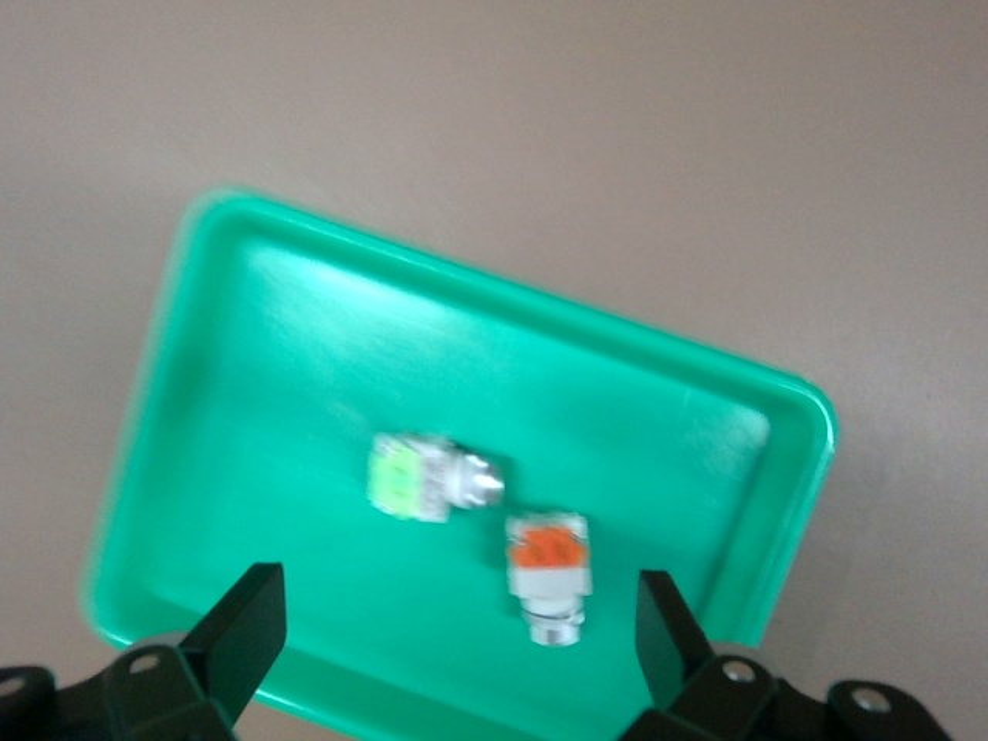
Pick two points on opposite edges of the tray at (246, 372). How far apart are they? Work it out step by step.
True span ≈ 33.9 cm
Edges: (131, 408), (766, 620)
Span in the image = √((766 - 131)² + (620 - 408)²) = 669 px
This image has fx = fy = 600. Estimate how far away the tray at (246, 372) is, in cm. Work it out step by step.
Depth = focal length × true span / span in the image = 600 × 33.9 / 669 = 30.4 cm
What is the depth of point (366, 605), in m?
0.332
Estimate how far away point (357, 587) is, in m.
0.332
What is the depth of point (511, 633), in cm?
32.9
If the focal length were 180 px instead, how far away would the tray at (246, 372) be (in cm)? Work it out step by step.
Depth = focal length × true span / span in the image = 180 × 33.9 / 669 = 9.1 cm
